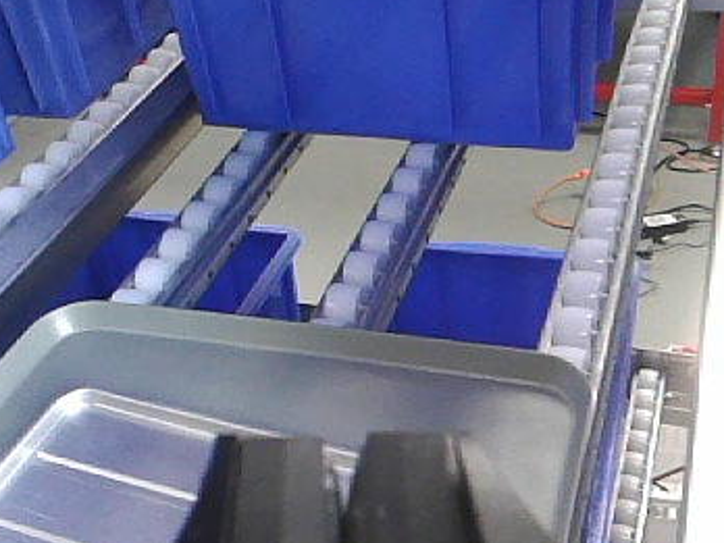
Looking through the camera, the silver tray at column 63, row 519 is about 518 millimeters away.
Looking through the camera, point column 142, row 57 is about 995 millimeters away.
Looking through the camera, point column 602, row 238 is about 691 millimeters away.
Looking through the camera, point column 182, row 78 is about 940 millimeters away.
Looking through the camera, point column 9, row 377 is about 598 millimeters away.
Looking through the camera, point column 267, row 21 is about 765 millimeters away.
